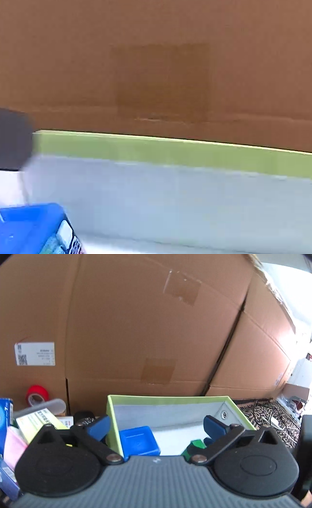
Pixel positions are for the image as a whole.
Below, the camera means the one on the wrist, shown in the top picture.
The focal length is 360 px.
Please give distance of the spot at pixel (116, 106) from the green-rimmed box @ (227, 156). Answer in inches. They're about 4.0 in apart.
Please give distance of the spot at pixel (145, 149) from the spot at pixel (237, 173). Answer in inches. They're about 2.3 in apart.
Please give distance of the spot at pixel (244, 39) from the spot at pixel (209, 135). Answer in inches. They're about 3.1 in apart.
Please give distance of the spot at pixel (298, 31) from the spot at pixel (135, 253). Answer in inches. They're about 7.6 in apart.
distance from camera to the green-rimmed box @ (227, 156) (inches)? 8.3 in, roughly.
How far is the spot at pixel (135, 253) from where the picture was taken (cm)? That's 24.0 cm.
